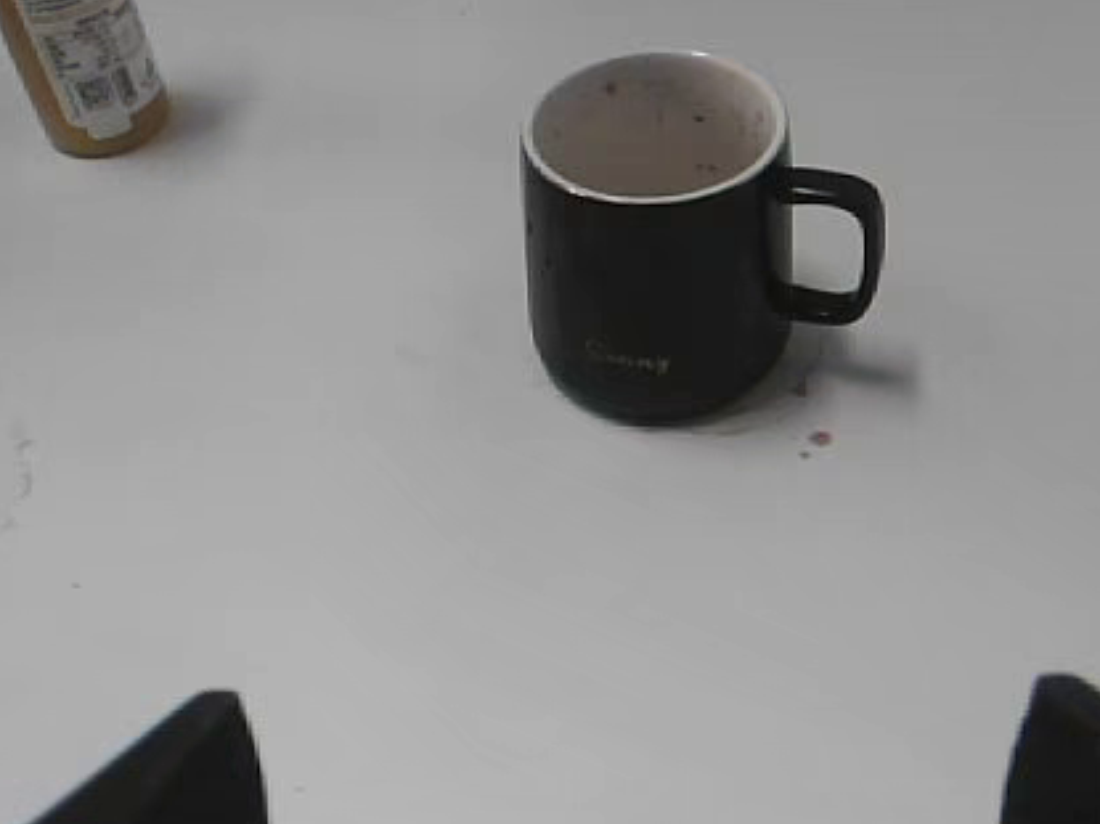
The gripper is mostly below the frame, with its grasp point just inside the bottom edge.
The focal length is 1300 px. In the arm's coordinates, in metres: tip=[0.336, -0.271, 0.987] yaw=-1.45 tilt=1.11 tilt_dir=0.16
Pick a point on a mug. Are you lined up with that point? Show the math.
Mug: at (682, 313)
Where the gripper would land if it went straight down: below the image
Offset right in the image ~ 0.005 m
Offset up in the image ~ 0.239 m
Image right, in the arm's axes = (cos(yaw), sin(yaw)) = (cos(-1.45), sin(-1.45)) = (0.121, -0.993)
Image up, in the arm's axes = (-sin(yaw), cos(yaw)) = (0.993, 0.121)
Move = offset right * image right + offset up * image up = 0.005 * (0.121, -0.993) + 0.239 * (0.993, 0.121) = (0.238, 0.024) m
Target = tip + move = (0.336, -0.271) + (0.238, 0.024) = (0.574, -0.247) m
Distance to move = sqrt(0.238**2 + 0.024**2) = 0.239 m
Lined up (within 0.02 m)? 0.239 >= 0.02, so no
